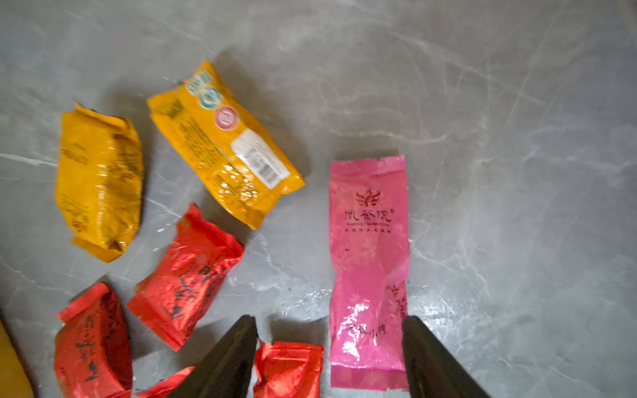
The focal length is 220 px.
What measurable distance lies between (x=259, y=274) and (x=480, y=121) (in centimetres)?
21.2

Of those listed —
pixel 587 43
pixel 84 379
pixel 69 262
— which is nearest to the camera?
pixel 587 43

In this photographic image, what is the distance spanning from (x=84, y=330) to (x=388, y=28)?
1.130 feet

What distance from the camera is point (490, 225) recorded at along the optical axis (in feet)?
0.553

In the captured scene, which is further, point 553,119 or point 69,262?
point 69,262

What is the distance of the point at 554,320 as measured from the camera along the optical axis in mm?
162

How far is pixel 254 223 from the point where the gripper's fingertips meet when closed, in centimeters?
10.2

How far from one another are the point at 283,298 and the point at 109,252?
15.5 cm

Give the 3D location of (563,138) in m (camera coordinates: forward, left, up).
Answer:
(0.161, -0.173, 0.042)

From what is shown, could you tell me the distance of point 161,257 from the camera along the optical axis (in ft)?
0.686

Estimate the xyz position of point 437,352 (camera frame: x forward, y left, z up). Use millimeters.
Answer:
(74, -37, -47)

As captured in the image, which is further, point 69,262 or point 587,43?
point 69,262

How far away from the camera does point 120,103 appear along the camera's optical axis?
21.8 centimetres

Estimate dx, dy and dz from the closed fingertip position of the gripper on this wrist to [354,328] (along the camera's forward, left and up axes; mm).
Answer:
(46, -19, -25)

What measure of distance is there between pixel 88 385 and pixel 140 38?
0.940ft

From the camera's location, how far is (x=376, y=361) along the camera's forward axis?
0.139m

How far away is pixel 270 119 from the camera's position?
195 mm

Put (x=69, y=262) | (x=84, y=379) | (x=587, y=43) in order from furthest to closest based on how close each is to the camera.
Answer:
(x=69, y=262) > (x=84, y=379) > (x=587, y=43)

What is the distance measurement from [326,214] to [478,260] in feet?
0.393

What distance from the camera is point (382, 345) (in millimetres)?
138

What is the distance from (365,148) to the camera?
183mm

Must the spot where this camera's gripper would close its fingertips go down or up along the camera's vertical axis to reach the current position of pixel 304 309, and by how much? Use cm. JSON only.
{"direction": "down", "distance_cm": 3.6}

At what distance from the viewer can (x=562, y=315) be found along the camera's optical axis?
161 millimetres

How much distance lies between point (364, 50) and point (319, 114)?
0.060 m

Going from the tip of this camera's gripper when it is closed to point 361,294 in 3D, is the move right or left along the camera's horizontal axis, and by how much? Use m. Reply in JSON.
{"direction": "right", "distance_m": 0.023}

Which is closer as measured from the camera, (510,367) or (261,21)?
(510,367)

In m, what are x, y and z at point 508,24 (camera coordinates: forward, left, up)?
(0.167, -0.137, 0.122)
